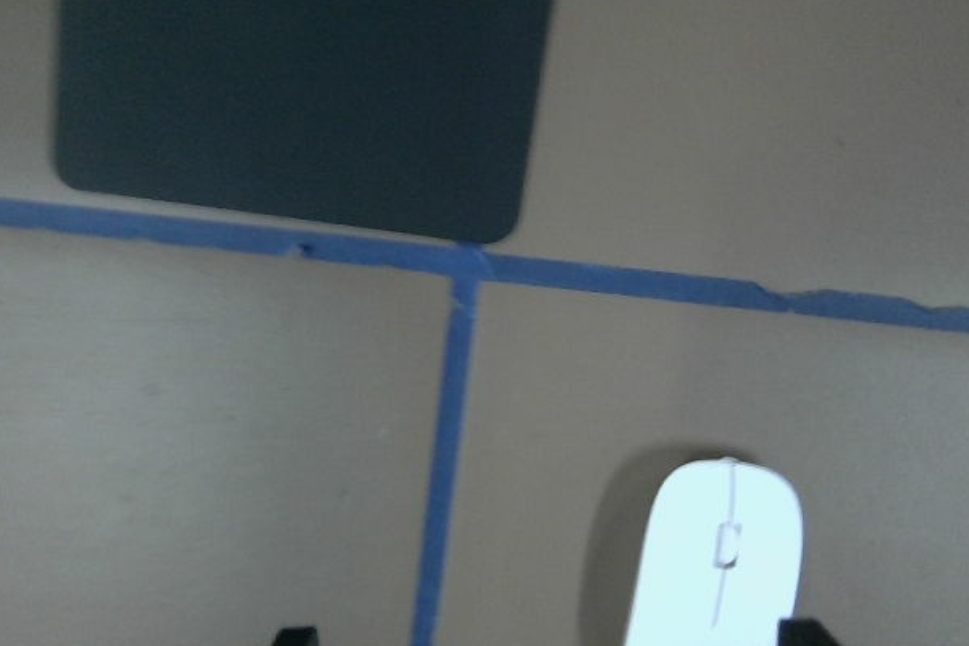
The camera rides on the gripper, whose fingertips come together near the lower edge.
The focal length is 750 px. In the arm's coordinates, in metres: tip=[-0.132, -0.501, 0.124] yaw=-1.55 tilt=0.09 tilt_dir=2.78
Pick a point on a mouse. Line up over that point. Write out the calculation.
Mouse: at (722, 545)
Going straight down, the gripper lands at: (530, 455)
Offset right in the picture ≈ 0.072 m
Offset up in the picture ≈ -0.036 m
Picture right, in the arm's axes = (cos(yaw), sin(yaw)) = (cos(-1.55), sin(-1.55)) = (0.021, -1.000)
Picture up, in the arm's axes = (-sin(yaw), cos(yaw)) = (1.000, 0.021)
Move = offset right · picture right + offset up · picture up = 0.072 · (0.021, -1.000) + (-0.036) · (1.000, 0.021) = (-0.034, -0.073) m
New position = tip + move = (-0.132, -0.501) + (-0.034, -0.073) = (-0.166, -0.574) m
Distance to move = √((-0.034)² + (-0.073)²) = 0.081 m
Lined up already (within 0.02 m)? 0.081 ≥ 0.02, so no
